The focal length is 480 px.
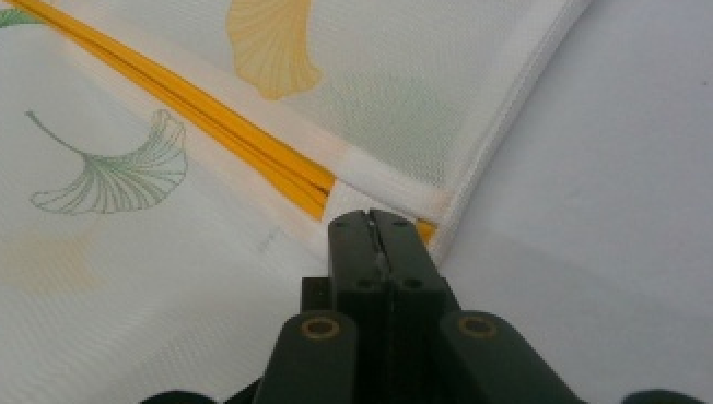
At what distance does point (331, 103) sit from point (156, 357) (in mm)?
73

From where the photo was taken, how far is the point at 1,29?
0.216 metres

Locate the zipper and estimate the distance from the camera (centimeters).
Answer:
(226, 127), 13.6 centimeters

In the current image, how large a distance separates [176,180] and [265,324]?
0.195 feet

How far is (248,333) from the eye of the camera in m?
0.100

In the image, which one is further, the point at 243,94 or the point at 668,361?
the point at 243,94

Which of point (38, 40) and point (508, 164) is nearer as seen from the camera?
point (508, 164)

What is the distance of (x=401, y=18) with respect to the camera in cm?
13.1

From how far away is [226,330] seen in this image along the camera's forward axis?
0.101 m

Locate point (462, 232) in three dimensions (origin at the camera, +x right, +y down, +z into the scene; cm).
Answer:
(2.3, 0.7, 10.6)

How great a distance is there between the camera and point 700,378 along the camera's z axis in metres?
0.084

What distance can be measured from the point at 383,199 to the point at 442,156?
0.021m

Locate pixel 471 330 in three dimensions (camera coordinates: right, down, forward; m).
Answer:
(0.016, 0.018, 0.066)

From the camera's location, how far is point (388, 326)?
0.071 m

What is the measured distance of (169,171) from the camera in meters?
0.139

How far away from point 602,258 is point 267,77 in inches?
3.73

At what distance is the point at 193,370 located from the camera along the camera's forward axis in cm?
9.9
